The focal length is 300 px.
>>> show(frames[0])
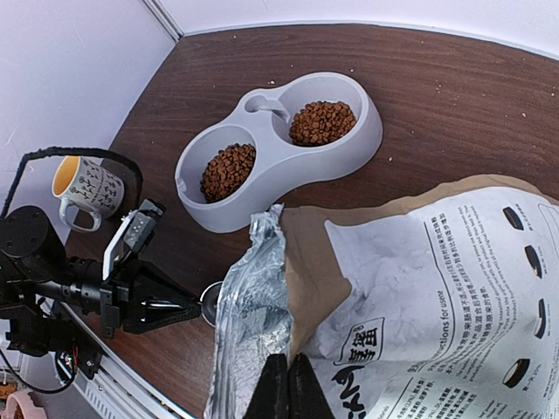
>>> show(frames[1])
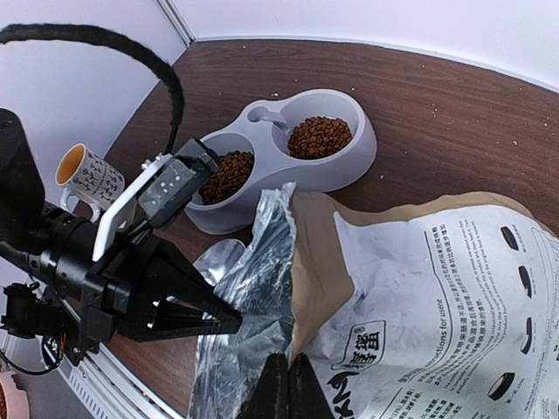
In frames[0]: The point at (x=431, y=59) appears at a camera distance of 400 mm.
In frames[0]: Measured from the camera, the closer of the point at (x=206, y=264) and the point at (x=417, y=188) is the point at (x=417, y=188).
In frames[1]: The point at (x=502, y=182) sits 328 mm from the camera.
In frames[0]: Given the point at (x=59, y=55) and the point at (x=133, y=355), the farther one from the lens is the point at (x=59, y=55).
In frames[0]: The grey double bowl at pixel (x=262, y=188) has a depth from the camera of 370 mm.
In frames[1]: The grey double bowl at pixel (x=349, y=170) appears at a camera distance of 379 mm.
